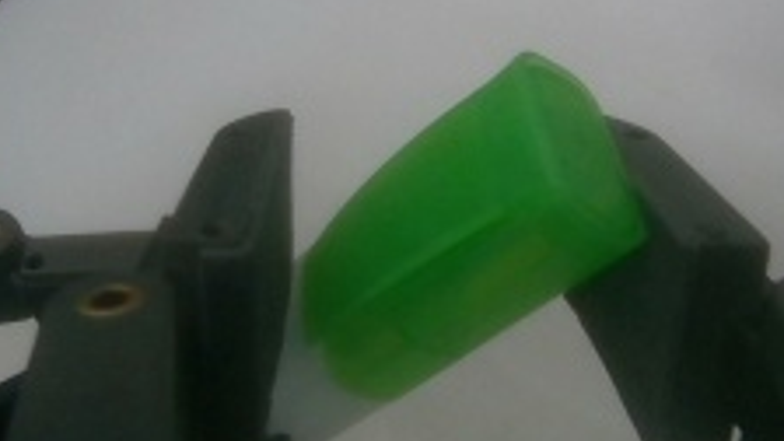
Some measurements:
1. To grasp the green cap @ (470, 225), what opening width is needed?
2.3 cm
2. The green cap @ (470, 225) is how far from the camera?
7.7 cm
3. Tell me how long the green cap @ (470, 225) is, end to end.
4.3 cm
